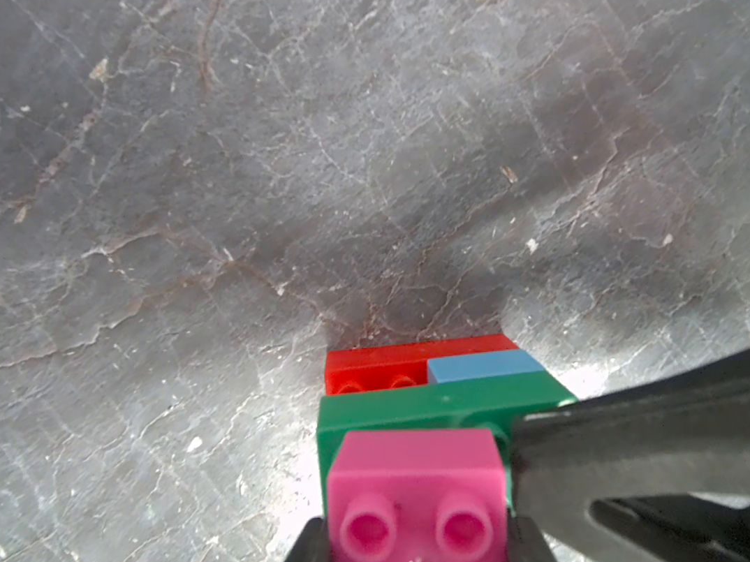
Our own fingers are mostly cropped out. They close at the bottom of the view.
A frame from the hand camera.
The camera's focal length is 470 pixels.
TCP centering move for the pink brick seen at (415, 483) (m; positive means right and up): [+0.000, +0.023]
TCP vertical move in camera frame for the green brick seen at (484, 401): up
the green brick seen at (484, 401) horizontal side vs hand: right
